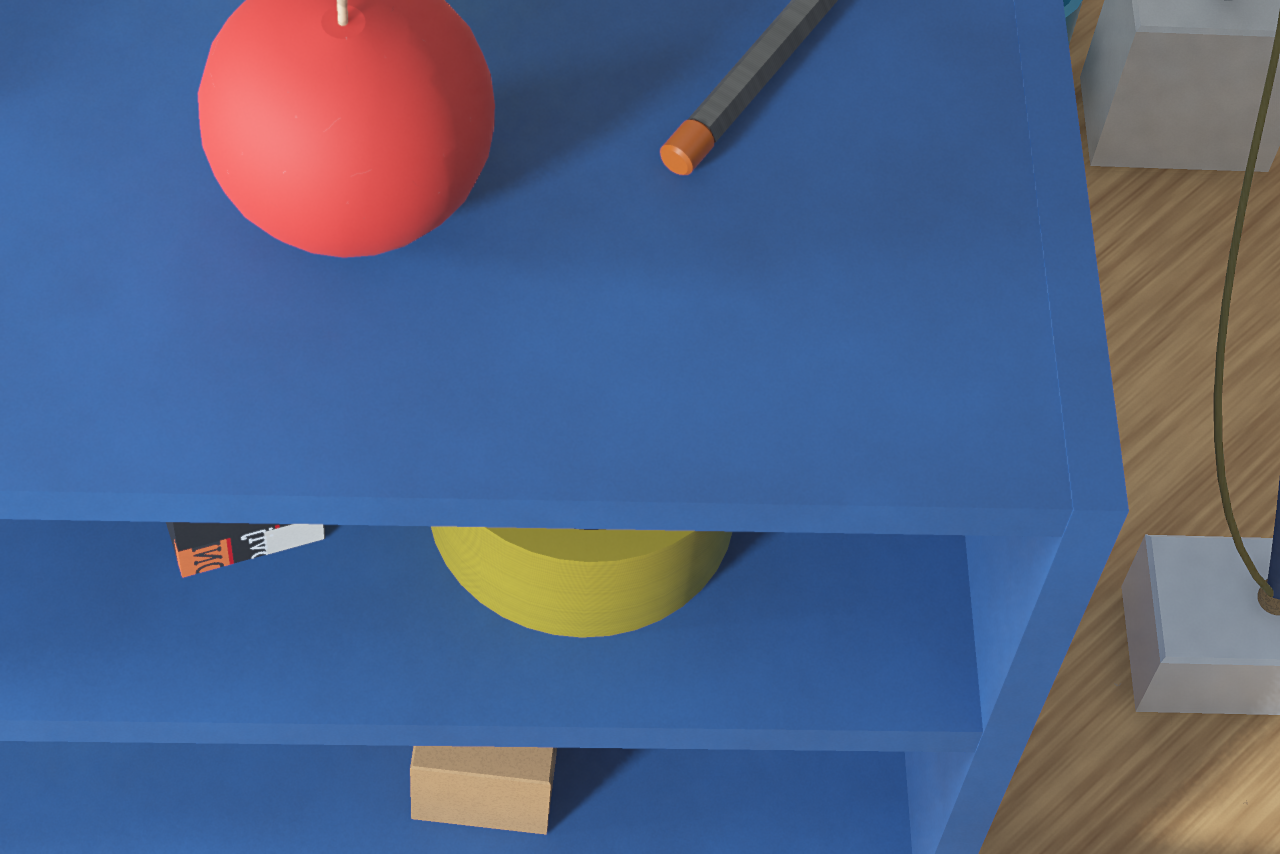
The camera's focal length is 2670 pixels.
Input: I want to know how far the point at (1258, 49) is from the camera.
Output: 121.6 centimeters
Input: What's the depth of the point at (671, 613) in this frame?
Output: 82.5 centimeters
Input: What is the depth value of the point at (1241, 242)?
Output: 127.3 centimeters
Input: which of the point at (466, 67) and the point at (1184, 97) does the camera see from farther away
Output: the point at (1184, 97)
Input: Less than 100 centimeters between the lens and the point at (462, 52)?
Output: yes
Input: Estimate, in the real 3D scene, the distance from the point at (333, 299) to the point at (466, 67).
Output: 7.5 centimeters
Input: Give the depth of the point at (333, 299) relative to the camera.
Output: 71.5 centimeters
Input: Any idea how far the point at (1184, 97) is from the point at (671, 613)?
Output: 53.0 centimeters
